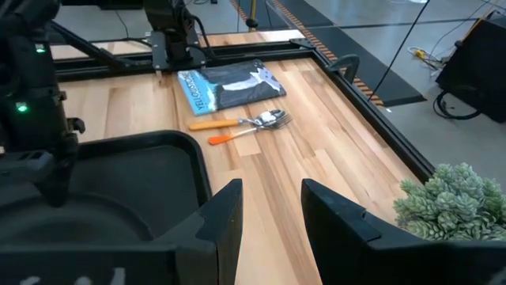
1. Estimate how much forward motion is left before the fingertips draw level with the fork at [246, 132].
15 inches.
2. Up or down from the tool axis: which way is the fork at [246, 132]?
Down.
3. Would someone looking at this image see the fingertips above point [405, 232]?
Yes.
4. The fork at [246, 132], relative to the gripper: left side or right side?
Left.
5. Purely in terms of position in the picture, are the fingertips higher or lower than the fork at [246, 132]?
Lower.
